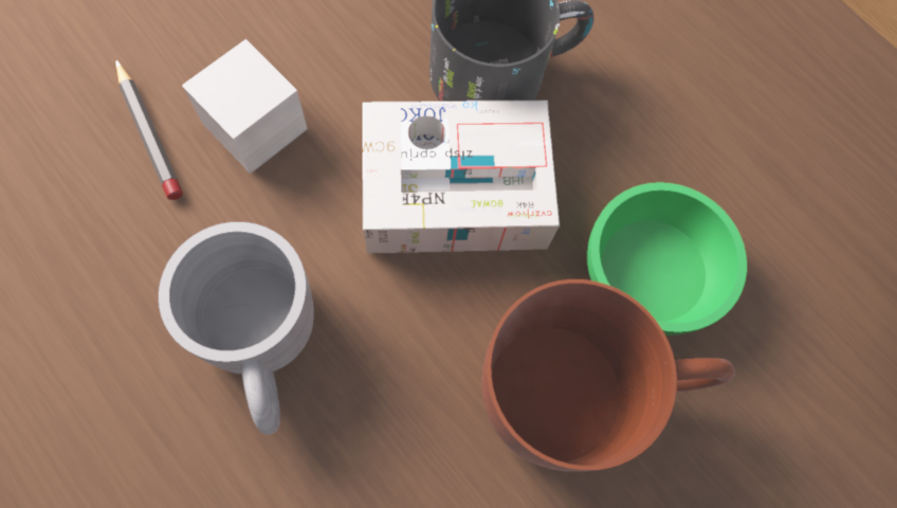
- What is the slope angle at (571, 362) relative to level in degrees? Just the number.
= 0
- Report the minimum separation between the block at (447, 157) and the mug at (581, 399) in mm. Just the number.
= 43
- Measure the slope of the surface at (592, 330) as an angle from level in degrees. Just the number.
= 82
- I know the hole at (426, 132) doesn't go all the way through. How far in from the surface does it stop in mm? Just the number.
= 22
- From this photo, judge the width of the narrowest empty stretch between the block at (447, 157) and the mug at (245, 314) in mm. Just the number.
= 37
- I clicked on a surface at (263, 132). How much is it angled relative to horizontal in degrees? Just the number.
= 90
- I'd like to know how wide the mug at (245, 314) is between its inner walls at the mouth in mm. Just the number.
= 60
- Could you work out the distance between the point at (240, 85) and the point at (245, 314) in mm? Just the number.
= 127
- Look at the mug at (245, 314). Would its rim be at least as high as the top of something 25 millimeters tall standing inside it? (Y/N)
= Y.
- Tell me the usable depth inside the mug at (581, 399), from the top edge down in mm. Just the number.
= 70
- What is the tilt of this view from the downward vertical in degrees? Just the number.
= 19
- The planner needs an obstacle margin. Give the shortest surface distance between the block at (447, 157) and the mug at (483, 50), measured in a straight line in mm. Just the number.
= 6
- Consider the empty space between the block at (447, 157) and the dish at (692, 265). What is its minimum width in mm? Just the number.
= 19
